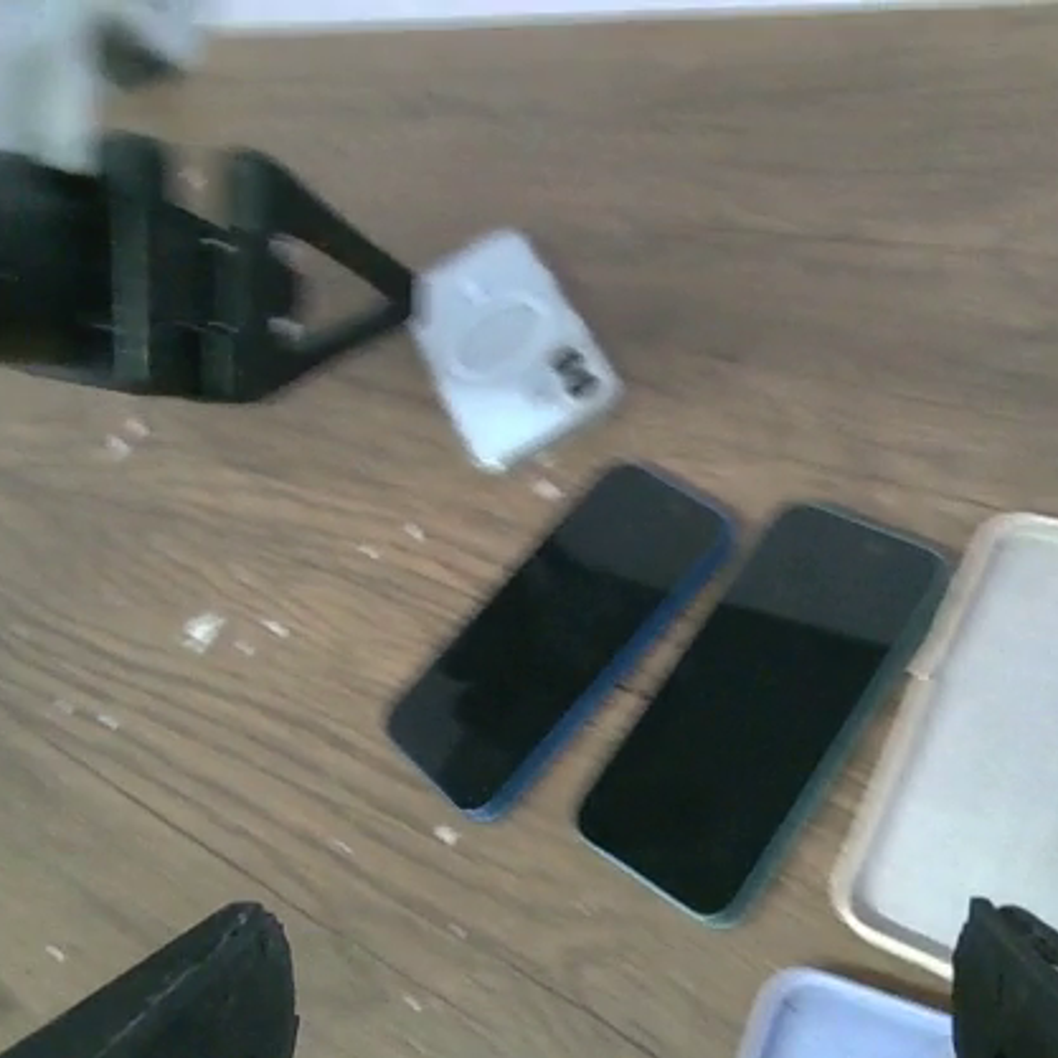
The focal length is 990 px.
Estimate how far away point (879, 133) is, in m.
0.469
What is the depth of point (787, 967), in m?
0.297
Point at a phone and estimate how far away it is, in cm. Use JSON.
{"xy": [696, 805], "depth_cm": 32.5}
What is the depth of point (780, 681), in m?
0.336
